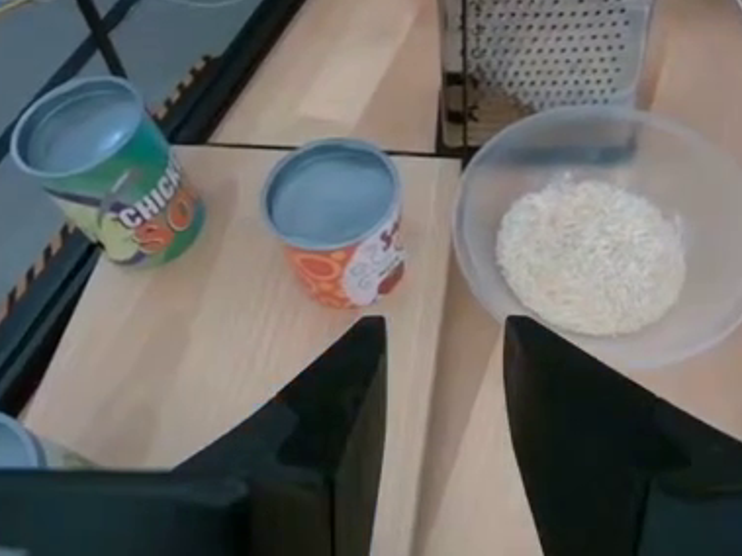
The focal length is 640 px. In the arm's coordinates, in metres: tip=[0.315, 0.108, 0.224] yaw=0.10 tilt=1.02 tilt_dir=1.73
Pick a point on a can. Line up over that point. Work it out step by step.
Can: pixel (89, 147)
Where the gripper would land: below the picture
Offset right in the picture ~ -0.165 m
Offset up in the picture ~ 0.168 m
Picture right, in the arm's axes = (cos(yaw), sin(yaw)) = (cos(0.10), sin(0.10)) = (0.995, 0.100)
Picture up, in the arm's axes = (-sin(yaw), cos(yaw)) = (-0.100, 0.995)
Move = offset right * picture right + offset up * picture up = -0.165 * (0.995, 0.100) + 0.168 * (-0.100, 0.995) = (-0.181, 0.151) m
Goal = tip + move = (0.315, 0.108) + (-0.181, 0.151) = (0.134, 0.259) m
Length of the move = sqrt((-0.181)**2 + 0.151**2) = 0.236 m
Already lined up (within 0.02 m)? 0.236 >= 0.02, so no
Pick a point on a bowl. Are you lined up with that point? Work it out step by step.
Bowl: pixel (623, 145)
Where the gripper would land: below the picture
Offset right in the picture ~ 0.114 m
Offset up in the picture ~ 0.221 m
Picture right, in the arm's axes = (cos(yaw), sin(yaw)) = (cos(0.10), sin(0.10)) = (0.995, 0.100)
Picture up, in the arm's axes = (-sin(yaw), cos(yaw)) = (-0.100, 0.995)
Move = offset right * picture right + offset up * picture up = 0.114 * (0.995, 0.100) + 0.221 * (-0.100, 0.995) = (0.091, 0.231) m
Goal = tip + move = (0.315, 0.108) + (0.091, 0.231) = (0.406, 0.339) m
Length of the move = sqrt(0.091**2 + 0.231**2) = 0.248 m
Lined up (within 0.02 m)? 0.248 >= 0.02, so no
